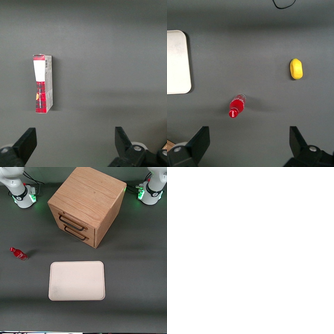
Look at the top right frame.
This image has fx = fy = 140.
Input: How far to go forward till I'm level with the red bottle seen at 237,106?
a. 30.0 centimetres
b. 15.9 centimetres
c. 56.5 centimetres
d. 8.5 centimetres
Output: a.
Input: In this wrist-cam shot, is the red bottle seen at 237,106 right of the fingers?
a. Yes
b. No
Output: b.
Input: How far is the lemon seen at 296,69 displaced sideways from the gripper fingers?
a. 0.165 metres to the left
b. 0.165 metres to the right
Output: b.
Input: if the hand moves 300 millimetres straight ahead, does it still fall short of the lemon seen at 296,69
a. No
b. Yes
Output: b.
